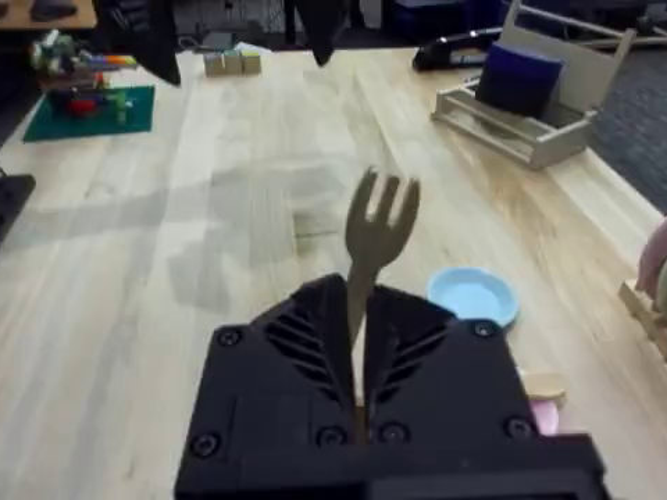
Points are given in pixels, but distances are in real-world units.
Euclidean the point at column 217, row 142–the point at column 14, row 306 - 32 cm.
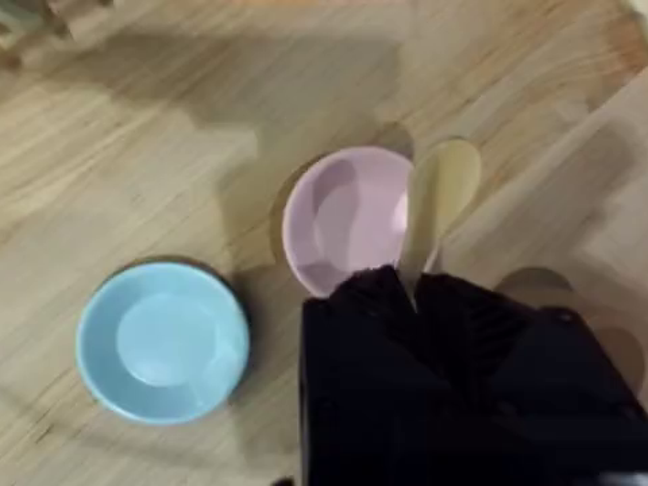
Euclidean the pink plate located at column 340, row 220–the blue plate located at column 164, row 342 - 10 cm.
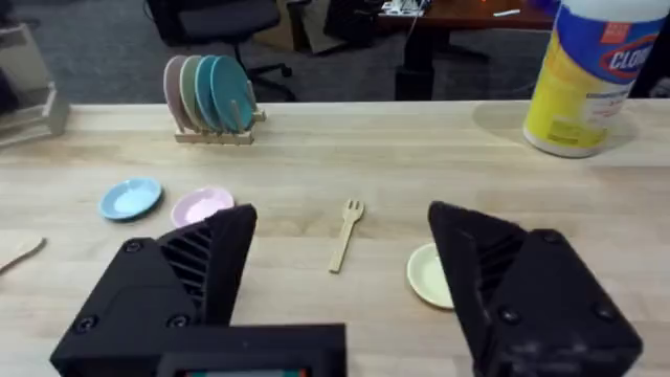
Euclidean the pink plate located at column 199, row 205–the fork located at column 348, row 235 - 20 cm.
